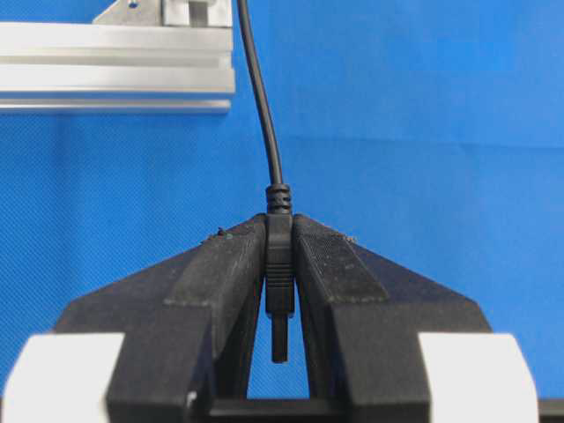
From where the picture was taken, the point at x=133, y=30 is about 23.3 cm away.
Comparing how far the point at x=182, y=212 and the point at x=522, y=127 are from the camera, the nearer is the point at x=182, y=212.
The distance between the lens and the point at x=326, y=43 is 27.8 cm.
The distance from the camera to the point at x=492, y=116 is 28.8 cm.
